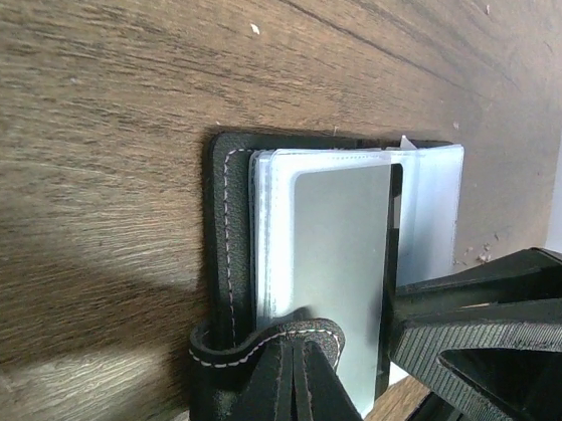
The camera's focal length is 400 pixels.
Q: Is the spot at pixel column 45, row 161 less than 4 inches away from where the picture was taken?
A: yes
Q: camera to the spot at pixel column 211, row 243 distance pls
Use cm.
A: 8.9 centimeters
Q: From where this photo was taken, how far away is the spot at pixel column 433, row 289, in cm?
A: 14.2 centimeters
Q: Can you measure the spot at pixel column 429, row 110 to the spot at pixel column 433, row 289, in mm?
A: 84 millimeters
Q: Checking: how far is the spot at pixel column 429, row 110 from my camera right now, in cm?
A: 17.8 centimeters
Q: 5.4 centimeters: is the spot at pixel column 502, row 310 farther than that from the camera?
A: yes
